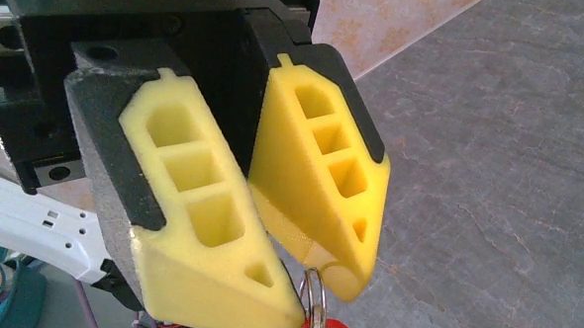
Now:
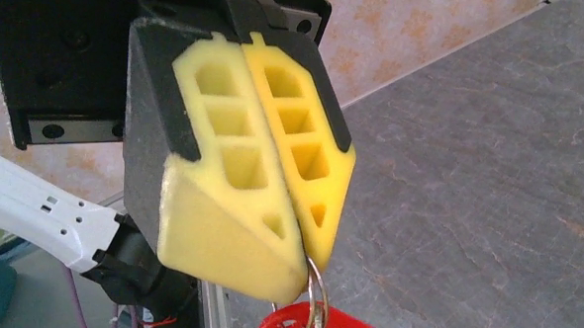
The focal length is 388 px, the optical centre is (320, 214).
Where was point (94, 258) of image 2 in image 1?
[102, 268]
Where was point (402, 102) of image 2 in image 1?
[410, 72]
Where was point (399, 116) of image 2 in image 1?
[408, 88]
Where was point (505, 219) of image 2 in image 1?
[527, 196]
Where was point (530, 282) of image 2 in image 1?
[557, 264]
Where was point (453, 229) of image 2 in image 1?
[471, 210]
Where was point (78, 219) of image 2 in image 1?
[82, 231]
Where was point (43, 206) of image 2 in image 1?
[44, 222]
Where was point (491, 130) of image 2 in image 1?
[509, 96]
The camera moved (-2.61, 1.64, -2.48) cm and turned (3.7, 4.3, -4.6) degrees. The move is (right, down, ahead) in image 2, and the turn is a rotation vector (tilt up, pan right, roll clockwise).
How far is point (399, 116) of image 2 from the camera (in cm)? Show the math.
In image 1: (408, 88)
Lens distortion: small
With the camera's turn undone = (408, 88) rotated by (-3.7, -4.3, 4.6) degrees = (385, 123)
Disparity in x = 385 - 399 = -14 px
Pixels from centre = 385 - 320 = 65 px
Depth = (focal length × move right - pixels from centre × move ahead) / disparity = (388 × (-2.61) - 65 × (-2.48)) / (-14) = (-1012.68 - (-161.2)) / (-14) = -851.48 / (-14) = 60.8 cm
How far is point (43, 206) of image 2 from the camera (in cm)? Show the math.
In image 1: (44, 222)
Lens distortion: small
With the camera's turn undone = (44, 222) rotated by (-3.7, -4.3, 4.6) degrees = (-4, 224)
Disparity in x = -4 - 43 = -47 px
Pixels from centre = -4 - 320 = -324 px
Depth = (focal length × move right - pixels from centre × move ahead) / disparity = (388 × (-2.61) - (-324) × (-2.48)) / (-47) = (-1012.68 - 803.52) / (-47) = -1816.2 / (-47) = 38.6 cm
